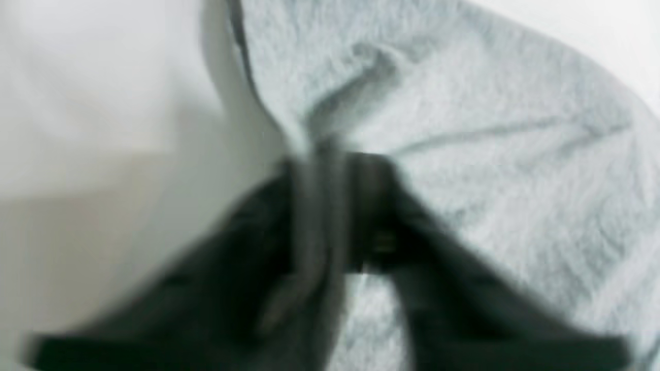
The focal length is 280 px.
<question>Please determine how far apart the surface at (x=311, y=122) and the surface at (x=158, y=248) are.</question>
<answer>About 7.3 cm apart.</answer>
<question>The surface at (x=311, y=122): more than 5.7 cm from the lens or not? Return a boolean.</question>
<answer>True</answer>
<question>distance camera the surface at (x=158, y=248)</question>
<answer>It's about 9.7 cm away.</answer>
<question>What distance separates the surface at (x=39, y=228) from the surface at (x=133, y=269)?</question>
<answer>That's roughly 3.0 cm.</answer>
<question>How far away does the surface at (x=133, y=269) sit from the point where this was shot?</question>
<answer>Close to 9.5 cm.</answer>
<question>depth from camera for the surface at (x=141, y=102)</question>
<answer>I'd estimate 9.8 cm.</answer>
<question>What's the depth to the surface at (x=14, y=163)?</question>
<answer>Around 8.6 cm.</answer>
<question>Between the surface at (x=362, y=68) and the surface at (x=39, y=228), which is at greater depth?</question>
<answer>The surface at (x=362, y=68), I'd say.</answer>
